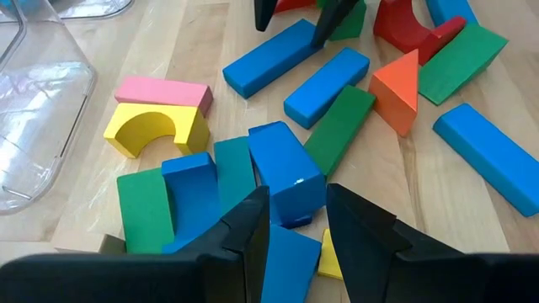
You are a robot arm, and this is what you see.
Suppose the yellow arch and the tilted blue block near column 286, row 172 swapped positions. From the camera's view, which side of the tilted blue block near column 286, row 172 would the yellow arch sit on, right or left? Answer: right
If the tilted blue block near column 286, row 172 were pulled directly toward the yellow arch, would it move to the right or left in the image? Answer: left
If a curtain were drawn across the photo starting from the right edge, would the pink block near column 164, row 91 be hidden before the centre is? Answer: no
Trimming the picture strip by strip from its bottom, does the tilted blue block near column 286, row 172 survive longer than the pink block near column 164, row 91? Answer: no
